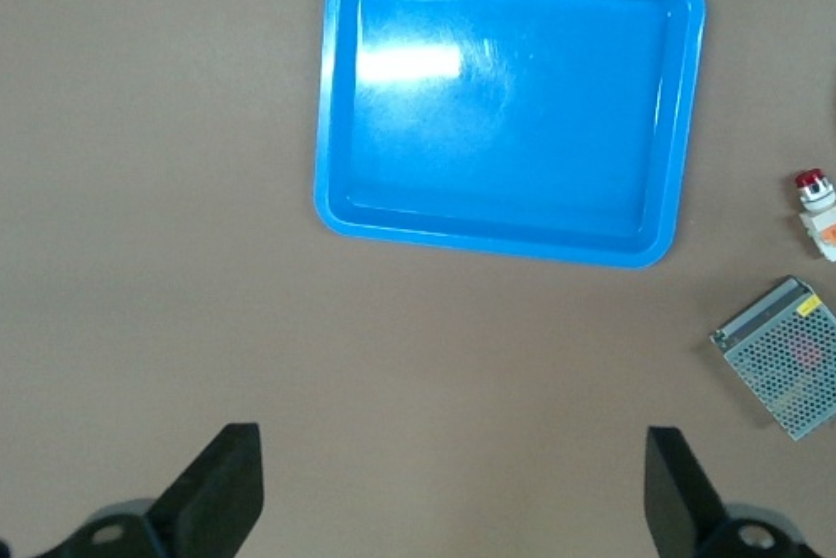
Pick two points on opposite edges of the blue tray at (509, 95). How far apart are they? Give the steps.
Physical size: about 33.0 cm
Edge pixels: (320, 86), (688, 121)
Size in the image = sqrt((688 - 320)^2 + (121 - 86)^2) = 370 px
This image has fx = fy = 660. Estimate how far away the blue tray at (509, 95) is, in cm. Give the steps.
Depth = focal length * physical size / size in the image = 660 * 33.0 / 370 = 58.9 cm
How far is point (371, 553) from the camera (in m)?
0.69
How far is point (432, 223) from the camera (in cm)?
61.9
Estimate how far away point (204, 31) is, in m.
0.62
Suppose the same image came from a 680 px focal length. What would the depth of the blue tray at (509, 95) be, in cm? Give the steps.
Depth = focal length * physical size / size in the image = 680 * 33.0 / 370 = 60.6 cm
